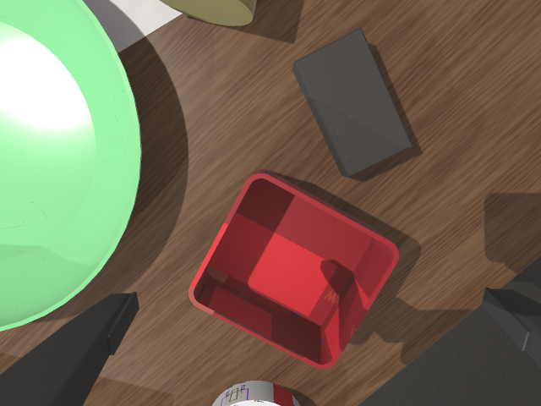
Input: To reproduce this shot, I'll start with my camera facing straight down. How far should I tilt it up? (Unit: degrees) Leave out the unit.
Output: 8
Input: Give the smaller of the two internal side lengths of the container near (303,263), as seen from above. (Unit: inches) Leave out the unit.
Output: 2.7
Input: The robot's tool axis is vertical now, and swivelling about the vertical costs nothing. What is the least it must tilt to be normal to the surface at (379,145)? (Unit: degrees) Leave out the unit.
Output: 0
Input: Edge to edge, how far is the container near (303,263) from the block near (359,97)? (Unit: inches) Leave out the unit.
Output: 0.7
